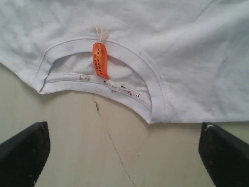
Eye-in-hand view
Lateral shift needed to align the end effector with the thin dark crack @ (115, 147)? Give it in centimetres. Number only. Positive means left.
1.5
How far is it, along the gripper's heading, from the fingertips to the thin dark crack @ (115, 147)? Give it in centimetres. Number only.
13.4
